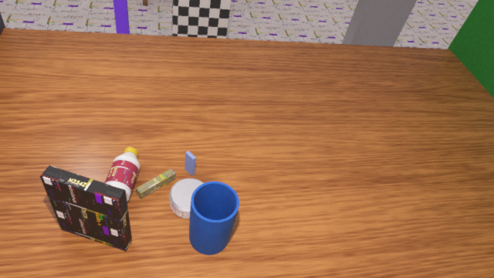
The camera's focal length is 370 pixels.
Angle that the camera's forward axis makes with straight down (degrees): 44
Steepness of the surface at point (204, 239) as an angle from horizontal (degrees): 89
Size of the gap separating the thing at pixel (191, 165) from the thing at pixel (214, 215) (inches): 4.5
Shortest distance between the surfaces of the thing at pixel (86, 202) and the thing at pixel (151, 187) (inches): 3.6
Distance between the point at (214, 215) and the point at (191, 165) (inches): 5.1
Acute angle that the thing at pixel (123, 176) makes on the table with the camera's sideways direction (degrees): 86
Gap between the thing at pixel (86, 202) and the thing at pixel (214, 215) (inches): 4.2
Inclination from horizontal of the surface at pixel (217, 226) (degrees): 90
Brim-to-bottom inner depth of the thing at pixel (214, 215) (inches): 4.9
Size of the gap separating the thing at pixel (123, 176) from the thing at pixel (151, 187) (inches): 0.2
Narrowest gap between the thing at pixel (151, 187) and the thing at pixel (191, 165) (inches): 1.3
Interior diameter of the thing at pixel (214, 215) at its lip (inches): 3.0
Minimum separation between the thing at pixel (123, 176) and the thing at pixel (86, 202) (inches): 2.4
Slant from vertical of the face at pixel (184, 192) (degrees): 90
